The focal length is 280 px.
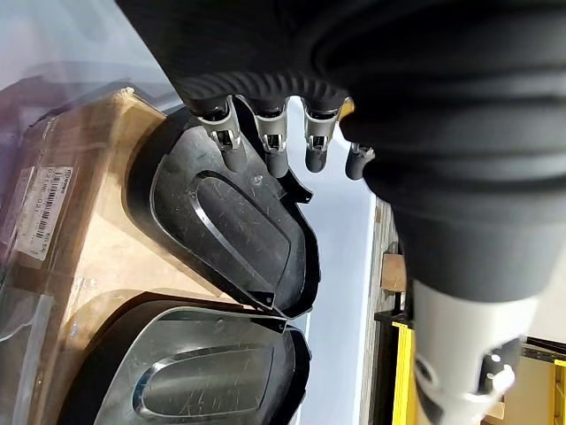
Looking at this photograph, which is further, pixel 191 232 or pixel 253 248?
pixel 253 248

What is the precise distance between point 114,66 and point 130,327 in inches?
7.12

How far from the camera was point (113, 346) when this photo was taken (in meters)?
0.174

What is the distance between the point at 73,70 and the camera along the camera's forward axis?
19.7cm

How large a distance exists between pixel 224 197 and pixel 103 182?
0.311 feet

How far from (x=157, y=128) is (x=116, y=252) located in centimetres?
9.0

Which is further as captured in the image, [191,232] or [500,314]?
[191,232]

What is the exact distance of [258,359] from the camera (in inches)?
12.02

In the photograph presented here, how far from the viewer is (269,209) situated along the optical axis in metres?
0.303

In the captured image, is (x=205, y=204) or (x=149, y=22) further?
(x=205, y=204)

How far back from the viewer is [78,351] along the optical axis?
17.5 cm

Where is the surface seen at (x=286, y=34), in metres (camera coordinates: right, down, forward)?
(-0.001, -0.042, 0.061)

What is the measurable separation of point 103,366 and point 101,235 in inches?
3.16

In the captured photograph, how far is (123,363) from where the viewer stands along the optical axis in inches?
7.30

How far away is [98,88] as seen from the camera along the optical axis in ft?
0.712

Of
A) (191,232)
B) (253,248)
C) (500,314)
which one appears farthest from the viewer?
(253,248)

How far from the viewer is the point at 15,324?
190 mm

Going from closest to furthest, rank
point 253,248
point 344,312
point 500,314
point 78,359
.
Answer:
point 500,314
point 78,359
point 253,248
point 344,312

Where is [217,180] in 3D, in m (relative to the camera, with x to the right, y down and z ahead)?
(-0.063, -0.043, 0.245)

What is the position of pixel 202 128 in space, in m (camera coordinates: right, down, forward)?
(-0.068, -0.079, 0.219)

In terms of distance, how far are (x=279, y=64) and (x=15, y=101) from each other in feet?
0.875

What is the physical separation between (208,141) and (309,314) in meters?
0.274

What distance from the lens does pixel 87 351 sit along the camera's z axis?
0.178m
